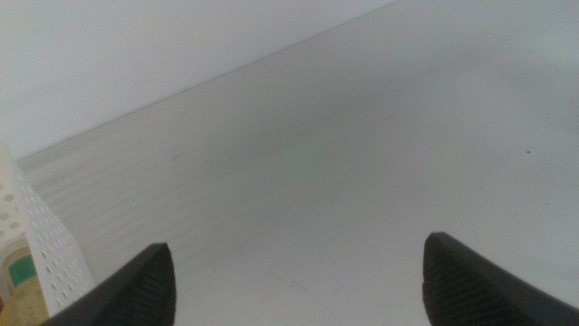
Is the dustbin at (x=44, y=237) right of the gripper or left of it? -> left
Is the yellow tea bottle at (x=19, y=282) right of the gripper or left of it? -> left
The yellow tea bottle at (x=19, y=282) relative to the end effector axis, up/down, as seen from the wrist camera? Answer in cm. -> 15.0 down
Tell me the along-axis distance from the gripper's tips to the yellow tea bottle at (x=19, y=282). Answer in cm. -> 19.2
